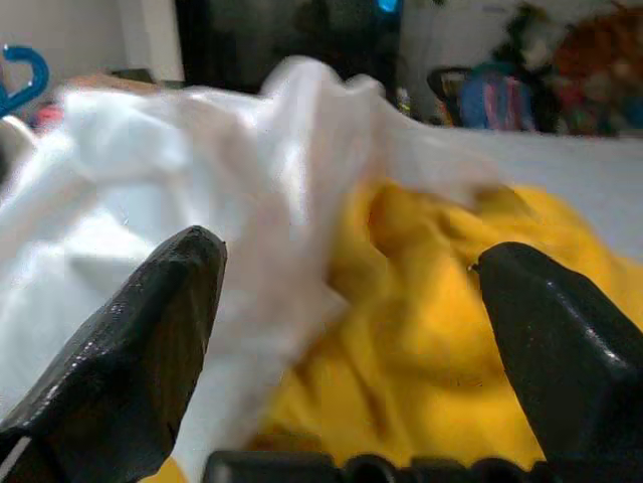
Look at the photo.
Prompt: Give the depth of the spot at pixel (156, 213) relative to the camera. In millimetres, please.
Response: Looks like 129mm.

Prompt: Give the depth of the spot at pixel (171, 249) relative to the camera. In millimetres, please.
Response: Looks like 83mm.

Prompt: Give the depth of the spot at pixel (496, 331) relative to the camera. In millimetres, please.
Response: Looks like 97mm.

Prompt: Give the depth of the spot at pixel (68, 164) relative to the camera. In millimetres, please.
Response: Looks like 143mm.

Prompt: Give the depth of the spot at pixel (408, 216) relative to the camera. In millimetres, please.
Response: Looks like 170mm.

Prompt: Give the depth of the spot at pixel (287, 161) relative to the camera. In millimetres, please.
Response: Looks like 148mm.

